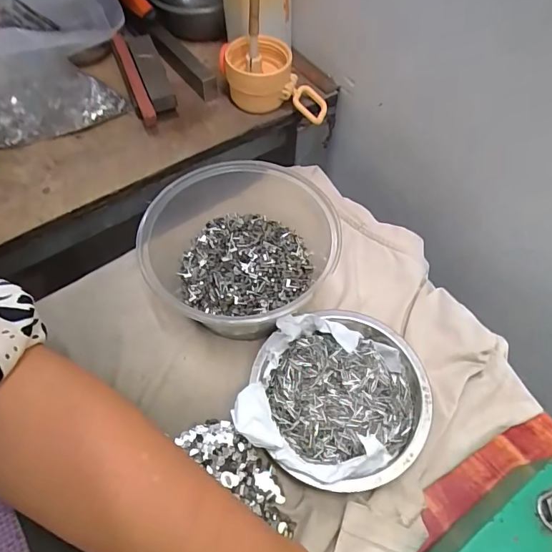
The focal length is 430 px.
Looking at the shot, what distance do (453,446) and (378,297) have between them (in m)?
0.125

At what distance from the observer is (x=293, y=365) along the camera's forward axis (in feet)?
1.074

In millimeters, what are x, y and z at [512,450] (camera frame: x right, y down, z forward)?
(168, 124, 308)

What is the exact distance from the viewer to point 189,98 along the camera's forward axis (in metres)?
0.446

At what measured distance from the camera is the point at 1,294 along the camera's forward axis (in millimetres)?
239

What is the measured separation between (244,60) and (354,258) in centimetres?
22.7

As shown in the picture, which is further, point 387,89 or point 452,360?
point 387,89

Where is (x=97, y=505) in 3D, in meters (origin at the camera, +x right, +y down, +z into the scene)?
(-0.085, 0.109, 0.206)

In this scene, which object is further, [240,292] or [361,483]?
[240,292]

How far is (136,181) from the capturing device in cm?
38.2

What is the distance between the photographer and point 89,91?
0.412m

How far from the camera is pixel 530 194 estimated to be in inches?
13.87

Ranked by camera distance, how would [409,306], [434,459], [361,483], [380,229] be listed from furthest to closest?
[380,229] > [409,306] > [434,459] > [361,483]

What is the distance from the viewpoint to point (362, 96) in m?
0.432

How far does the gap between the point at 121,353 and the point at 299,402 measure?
140 millimetres

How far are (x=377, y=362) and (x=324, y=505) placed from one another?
0.107 metres

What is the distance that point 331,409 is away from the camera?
311 mm

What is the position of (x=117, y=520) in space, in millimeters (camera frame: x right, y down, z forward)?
(-74, 114, 203)

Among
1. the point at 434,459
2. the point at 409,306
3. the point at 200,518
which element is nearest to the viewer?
the point at 200,518

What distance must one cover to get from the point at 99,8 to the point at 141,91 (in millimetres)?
80

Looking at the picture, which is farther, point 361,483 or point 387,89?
point 387,89

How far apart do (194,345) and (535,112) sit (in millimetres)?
296

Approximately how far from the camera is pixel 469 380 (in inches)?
12.35
